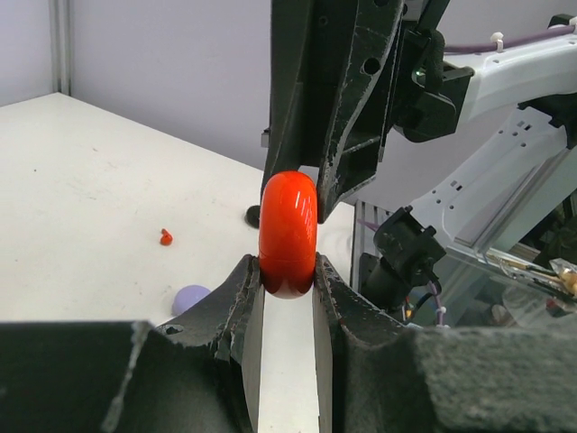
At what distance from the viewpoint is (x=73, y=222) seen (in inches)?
18.74

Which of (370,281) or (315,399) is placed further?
(370,281)

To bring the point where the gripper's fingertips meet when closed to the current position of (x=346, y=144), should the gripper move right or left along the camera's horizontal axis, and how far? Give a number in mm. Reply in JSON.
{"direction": "right", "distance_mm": 29}

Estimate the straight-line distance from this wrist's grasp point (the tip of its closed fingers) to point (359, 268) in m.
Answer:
0.463

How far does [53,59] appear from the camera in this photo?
2.460ft

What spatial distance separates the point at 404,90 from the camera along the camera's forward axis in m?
0.279

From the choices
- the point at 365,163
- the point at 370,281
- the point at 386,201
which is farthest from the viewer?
the point at 386,201

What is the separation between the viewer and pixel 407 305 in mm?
550

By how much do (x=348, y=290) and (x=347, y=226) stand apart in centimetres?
60.4

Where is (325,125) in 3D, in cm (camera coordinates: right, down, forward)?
(2.1, -5.5, 20.7)

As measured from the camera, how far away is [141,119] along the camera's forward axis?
80.7 centimetres

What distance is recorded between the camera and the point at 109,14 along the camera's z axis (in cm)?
70.7

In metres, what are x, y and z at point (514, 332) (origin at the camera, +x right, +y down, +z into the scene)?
(0.022, 0.011, 0.033)

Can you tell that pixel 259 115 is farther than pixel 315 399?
Yes

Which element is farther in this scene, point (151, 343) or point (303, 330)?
point (303, 330)

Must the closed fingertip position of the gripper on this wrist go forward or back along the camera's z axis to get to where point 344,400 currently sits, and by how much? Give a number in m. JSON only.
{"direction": "back", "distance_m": 0.090}

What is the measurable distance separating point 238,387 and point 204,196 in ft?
1.890

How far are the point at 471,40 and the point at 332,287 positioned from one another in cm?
69.0

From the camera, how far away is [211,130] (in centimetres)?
79.0

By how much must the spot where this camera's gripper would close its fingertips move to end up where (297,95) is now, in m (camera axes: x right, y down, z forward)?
(0.004, -0.080, 0.027)

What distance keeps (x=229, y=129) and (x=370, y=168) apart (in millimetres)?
625

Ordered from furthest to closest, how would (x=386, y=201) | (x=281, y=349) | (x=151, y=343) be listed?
(x=386, y=201) → (x=281, y=349) → (x=151, y=343)

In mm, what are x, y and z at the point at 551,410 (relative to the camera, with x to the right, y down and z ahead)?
(22, 16, 29)

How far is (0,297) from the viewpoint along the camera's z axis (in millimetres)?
361

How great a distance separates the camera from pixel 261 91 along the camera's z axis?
73.0 cm

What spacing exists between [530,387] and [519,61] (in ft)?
1.284

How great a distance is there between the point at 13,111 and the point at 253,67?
18.02 inches
